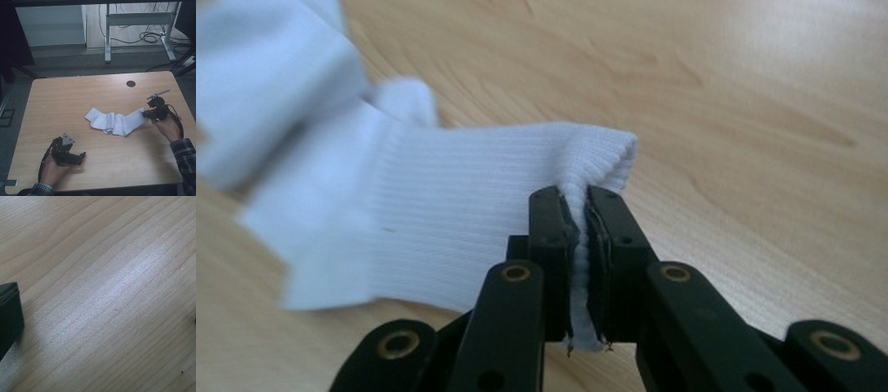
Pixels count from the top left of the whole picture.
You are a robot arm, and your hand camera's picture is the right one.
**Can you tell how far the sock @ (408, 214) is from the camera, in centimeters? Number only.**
15.5

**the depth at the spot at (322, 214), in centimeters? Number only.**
16.4

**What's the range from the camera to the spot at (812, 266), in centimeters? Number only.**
14.6

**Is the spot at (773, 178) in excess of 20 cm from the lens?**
No.

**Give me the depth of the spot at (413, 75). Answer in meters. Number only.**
0.191

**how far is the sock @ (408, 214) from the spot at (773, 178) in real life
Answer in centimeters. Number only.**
16.3

